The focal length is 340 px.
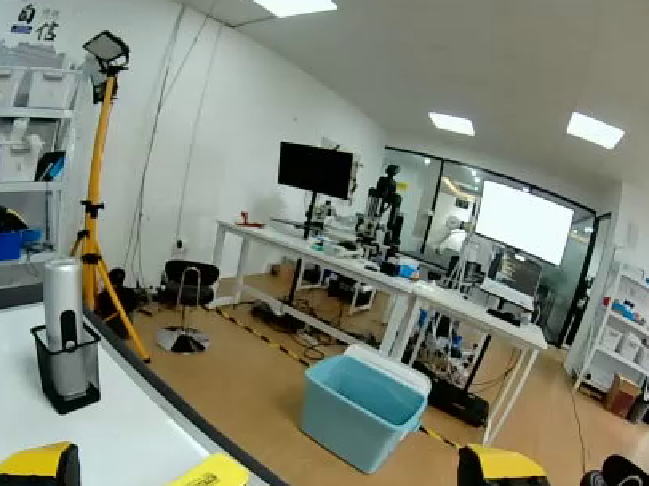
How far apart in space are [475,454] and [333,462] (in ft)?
4.97

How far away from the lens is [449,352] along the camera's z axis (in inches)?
105.20

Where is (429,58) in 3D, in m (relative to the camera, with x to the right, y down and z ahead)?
(1.081, -1.844, 2.864)

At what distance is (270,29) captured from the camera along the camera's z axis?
9.348ft

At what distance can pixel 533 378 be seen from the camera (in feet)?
9.39

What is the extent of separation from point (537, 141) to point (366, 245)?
310.4 cm

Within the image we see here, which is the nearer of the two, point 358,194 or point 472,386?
point 472,386

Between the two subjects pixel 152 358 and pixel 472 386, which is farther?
pixel 472 386

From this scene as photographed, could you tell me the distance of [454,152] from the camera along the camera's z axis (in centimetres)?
548.6

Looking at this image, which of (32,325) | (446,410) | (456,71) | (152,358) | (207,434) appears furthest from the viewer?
(456,71)

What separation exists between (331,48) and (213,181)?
188.3cm

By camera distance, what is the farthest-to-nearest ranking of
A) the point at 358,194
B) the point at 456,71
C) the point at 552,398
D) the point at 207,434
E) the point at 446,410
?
the point at 358,194, the point at 456,71, the point at 552,398, the point at 446,410, the point at 207,434

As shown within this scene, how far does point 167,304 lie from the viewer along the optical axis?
2.50 meters

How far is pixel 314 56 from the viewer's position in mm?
3427

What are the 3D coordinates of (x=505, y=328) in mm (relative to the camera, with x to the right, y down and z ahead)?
(940, 382, 1503)

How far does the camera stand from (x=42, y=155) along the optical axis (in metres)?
1.46

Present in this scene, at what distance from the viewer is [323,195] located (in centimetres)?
414.4

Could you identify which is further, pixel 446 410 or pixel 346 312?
pixel 346 312

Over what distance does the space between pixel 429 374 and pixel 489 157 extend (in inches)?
169.81

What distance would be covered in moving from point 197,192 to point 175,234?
444 mm

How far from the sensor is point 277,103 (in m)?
3.58

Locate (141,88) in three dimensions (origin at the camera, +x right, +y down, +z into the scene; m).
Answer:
(-1.380, -1.323, 2.232)

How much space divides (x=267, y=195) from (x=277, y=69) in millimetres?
1502
